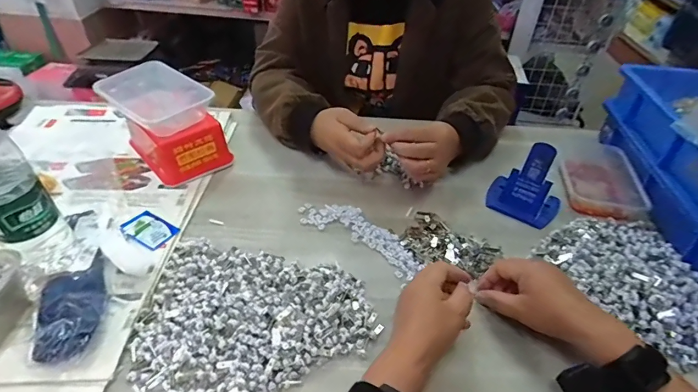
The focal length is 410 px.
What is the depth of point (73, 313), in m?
0.428
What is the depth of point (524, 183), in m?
0.565
